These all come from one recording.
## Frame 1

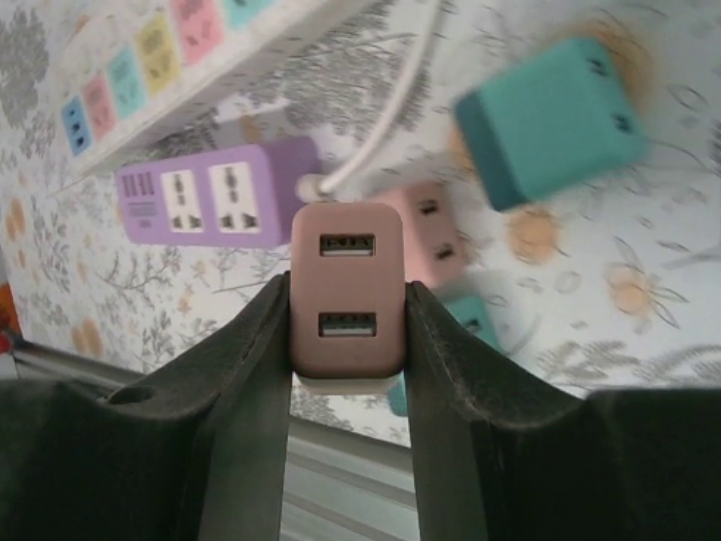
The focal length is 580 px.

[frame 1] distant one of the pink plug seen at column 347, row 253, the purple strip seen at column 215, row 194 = purple strip
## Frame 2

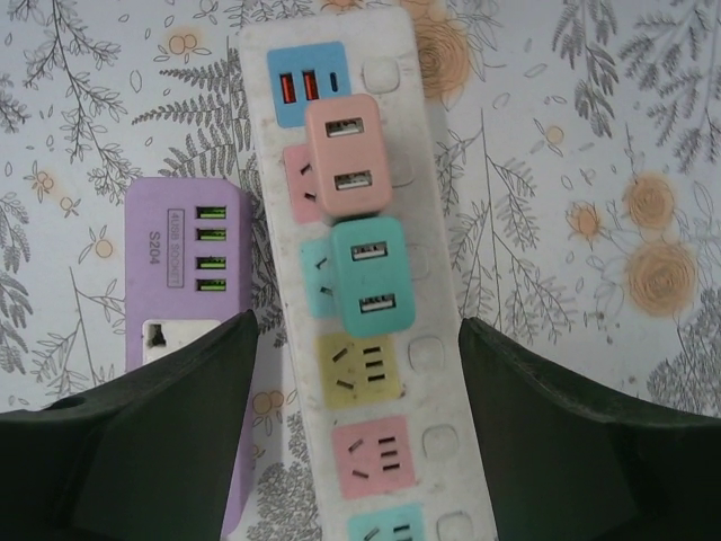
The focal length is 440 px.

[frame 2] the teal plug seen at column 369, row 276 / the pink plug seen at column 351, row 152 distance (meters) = 0.042
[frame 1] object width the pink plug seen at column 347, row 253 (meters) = 0.025
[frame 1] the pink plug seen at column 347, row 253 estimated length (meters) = 0.039
